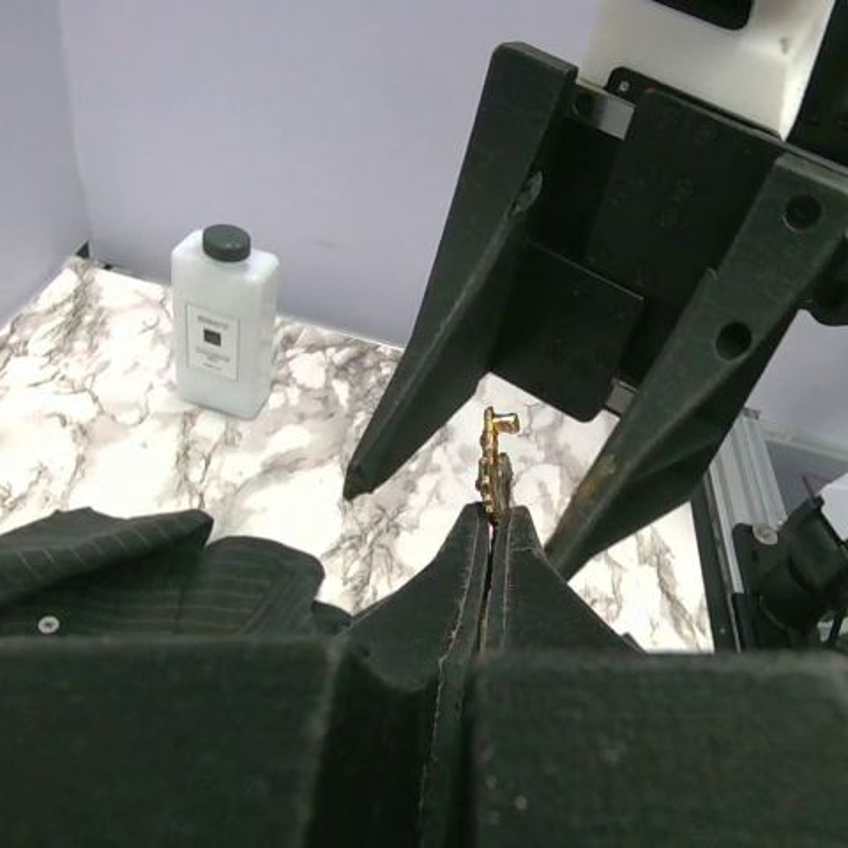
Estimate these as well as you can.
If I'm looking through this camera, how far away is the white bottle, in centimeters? 54.8
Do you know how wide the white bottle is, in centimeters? 7.9
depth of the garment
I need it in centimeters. 43.4
